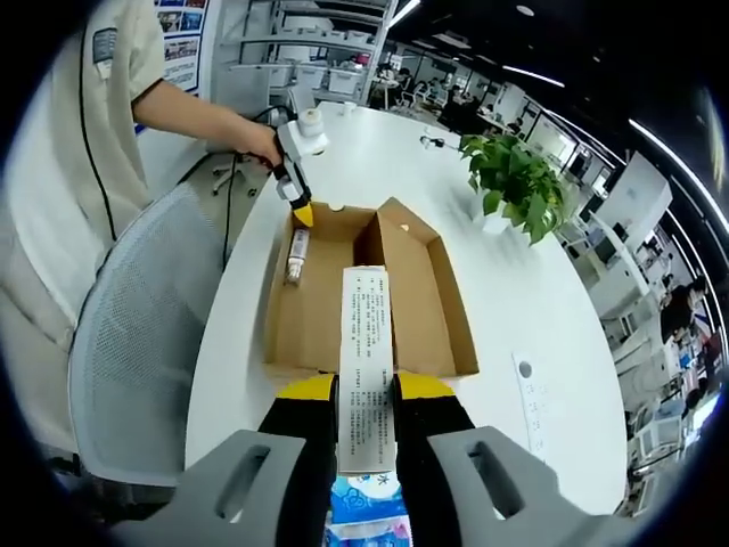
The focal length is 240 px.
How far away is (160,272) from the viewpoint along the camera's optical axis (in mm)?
261

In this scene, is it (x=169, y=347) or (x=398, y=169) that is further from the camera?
(x=398, y=169)

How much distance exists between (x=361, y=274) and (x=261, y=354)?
0.255 metres

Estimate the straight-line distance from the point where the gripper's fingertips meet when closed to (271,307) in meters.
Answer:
0.211

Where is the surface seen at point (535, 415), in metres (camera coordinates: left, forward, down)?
(-0.340, 0.322, 0.292)

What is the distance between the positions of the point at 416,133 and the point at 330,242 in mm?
1077

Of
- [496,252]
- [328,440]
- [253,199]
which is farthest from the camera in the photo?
[253,199]

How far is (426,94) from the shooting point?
4602mm

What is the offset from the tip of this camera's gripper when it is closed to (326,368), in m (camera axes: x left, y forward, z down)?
(0.068, 0.193, 0.087)

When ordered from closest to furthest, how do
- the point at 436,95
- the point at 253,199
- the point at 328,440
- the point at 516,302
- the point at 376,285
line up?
1. the point at 328,440
2. the point at 376,285
3. the point at 516,302
4. the point at 253,199
5. the point at 436,95

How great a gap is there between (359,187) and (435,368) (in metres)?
0.514

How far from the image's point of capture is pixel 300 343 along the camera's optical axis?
0.335 meters

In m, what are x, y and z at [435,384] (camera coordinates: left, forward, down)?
(-0.031, 0.094, 0.051)

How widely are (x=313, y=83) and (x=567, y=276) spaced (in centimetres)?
244.8

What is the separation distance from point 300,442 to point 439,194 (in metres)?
0.791

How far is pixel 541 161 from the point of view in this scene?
0.475 meters

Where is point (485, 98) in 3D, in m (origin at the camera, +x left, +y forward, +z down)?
(-3.010, 4.324, -4.286)

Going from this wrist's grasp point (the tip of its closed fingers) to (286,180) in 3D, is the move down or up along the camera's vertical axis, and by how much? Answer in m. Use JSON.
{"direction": "up", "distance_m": 0.199}

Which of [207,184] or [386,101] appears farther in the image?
[386,101]

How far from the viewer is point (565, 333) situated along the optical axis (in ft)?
1.585

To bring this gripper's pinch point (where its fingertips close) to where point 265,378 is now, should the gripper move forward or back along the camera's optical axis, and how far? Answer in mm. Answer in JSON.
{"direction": "forward", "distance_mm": 163}

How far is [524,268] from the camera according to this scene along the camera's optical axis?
2.004 ft

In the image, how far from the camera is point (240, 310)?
344mm

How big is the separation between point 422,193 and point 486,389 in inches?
22.92

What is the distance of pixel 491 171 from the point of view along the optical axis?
1.730 feet

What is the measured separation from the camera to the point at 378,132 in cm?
104.1

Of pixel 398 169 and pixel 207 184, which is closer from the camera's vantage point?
pixel 398 169
